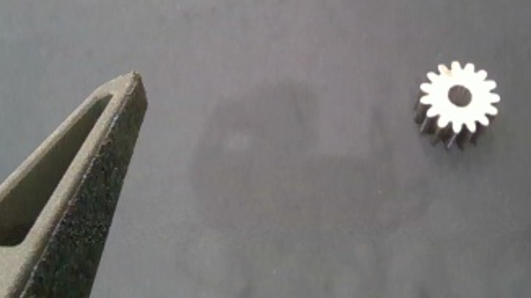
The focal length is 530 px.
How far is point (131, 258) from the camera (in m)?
0.334
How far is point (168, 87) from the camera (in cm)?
38.1
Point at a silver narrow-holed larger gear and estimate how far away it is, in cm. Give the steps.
Location: (456, 111)
Edge pixels: (434, 135), (478, 70)
Span in pixels = sqrt((478 - 434)**2 + (135 - 70)**2) = 78 px
Physical span ~ 5.2 cm
Distance = focal length * physical span / span in pixels = 530 * 5.2 / 78 = 35.3 cm
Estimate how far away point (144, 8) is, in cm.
40.9
